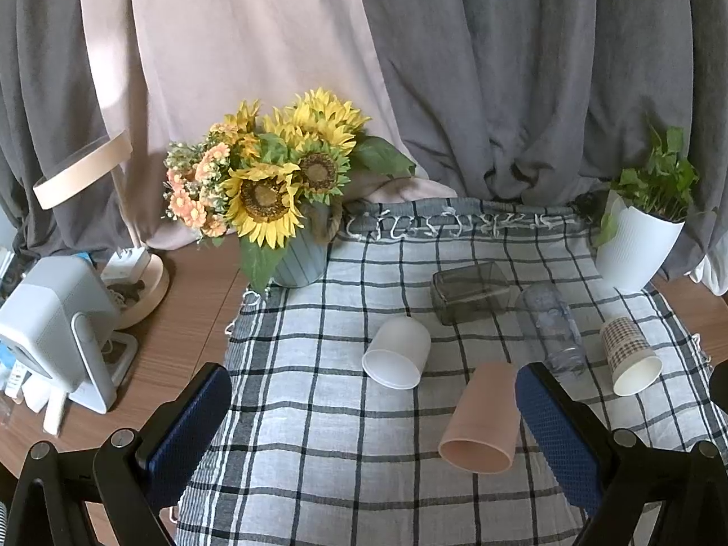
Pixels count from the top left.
Q: Taking the white potted plant near (647,205) as the reference point, is the checked cloth near (322,500) to the right or to the left in the picture?
[a] left [b] right
A: a
Q: Imagine someone sliding the patterned paper cup near (635,363) over to the white cup near (397,353). Right or left, in the image?
[a] left [b] right
A: a
Q: As seen in the frame, should the checked cloth near (322,500) be carried up or down to reach the white cup near (397,353)?
[a] up [b] down
A: a
Q: When the white potted plant near (647,205) is moved to the pink cup near (491,404), does it go right or left in the photo?
[a] right [b] left
A: b
Q: is the white cup near (397,353) less than 3 cm across
[a] No [b] Yes
A: a
Q: can you tell me if the checked cloth near (322,500) is down or up from the pink cup near (491,404) in the picture?
[a] up [b] down
A: b
Q: Should the white potted plant near (647,205) go down or up in the frame in order to reach the white cup near (397,353)?
[a] up [b] down
A: b
